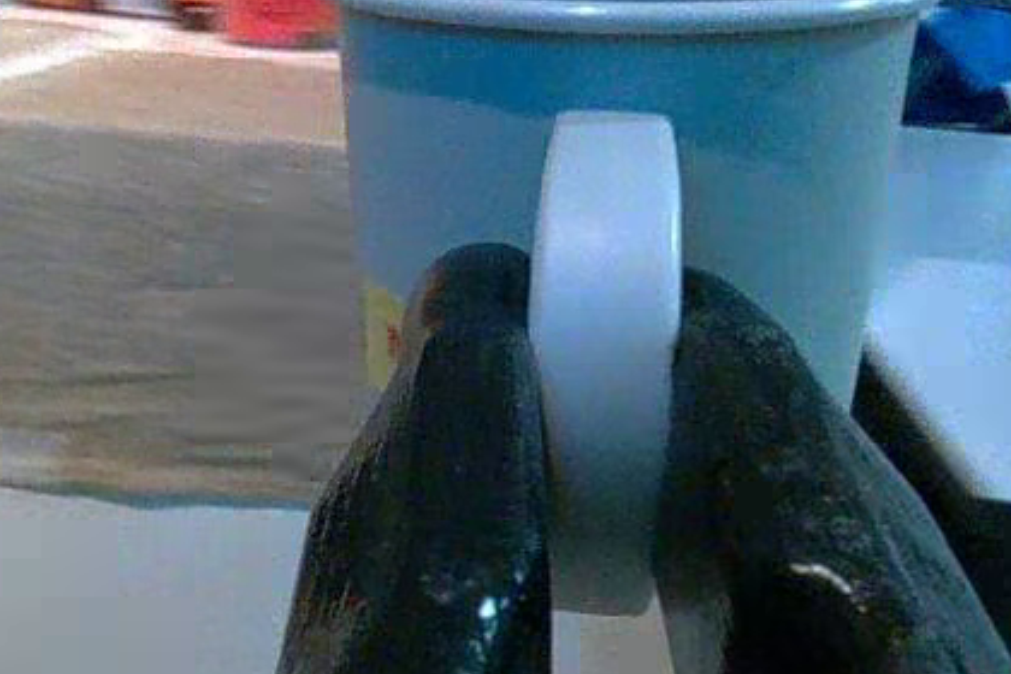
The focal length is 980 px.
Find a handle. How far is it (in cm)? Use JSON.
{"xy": [602, 347], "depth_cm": 7.5}
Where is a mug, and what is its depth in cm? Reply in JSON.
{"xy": [639, 152], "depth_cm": 8.9}
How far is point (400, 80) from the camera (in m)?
0.118
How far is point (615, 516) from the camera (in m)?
0.079
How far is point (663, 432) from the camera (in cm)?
7.6
